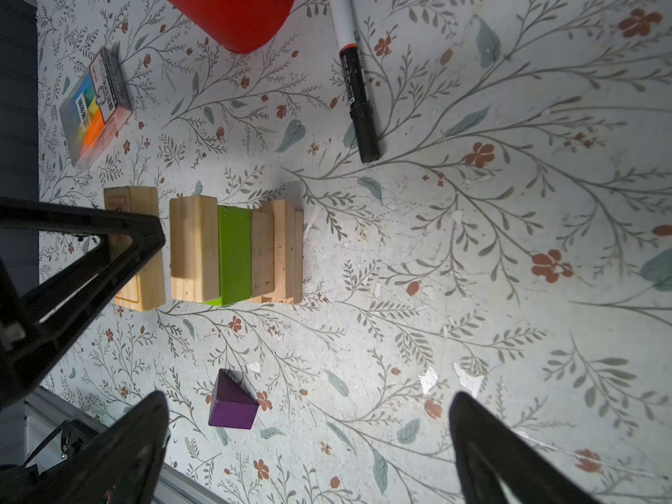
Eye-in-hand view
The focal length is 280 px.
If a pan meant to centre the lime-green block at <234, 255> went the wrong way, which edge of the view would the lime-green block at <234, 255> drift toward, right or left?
left
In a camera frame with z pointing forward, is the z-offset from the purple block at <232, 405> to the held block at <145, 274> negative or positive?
negative
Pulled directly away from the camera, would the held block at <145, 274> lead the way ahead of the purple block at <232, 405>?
no
